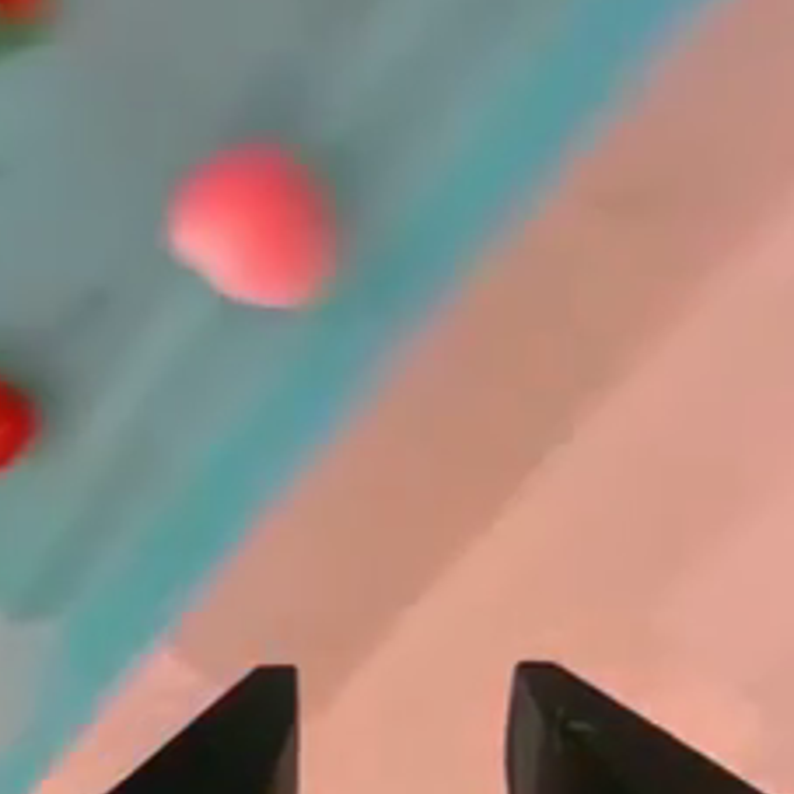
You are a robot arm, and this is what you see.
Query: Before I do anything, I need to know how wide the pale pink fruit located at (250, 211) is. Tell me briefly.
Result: 3.5 cm wide.
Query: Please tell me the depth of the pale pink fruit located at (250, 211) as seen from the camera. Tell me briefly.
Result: 23.3 cm or so.
